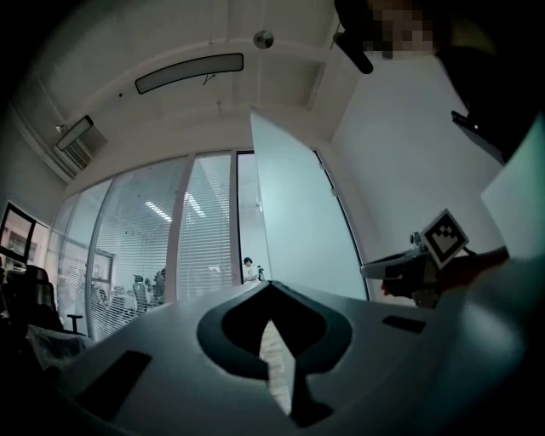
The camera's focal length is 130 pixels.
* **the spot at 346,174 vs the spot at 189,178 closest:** spot at 189,178
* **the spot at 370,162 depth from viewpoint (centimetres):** 95.1
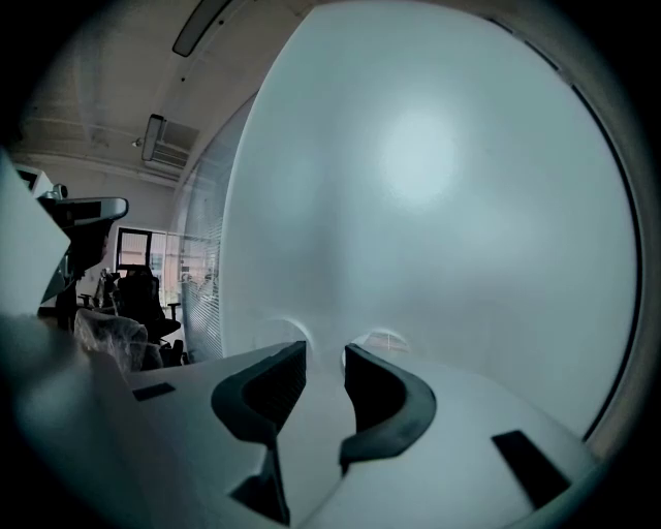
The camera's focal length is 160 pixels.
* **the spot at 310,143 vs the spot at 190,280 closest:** spot at 310,143
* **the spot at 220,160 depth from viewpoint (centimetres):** 80.7
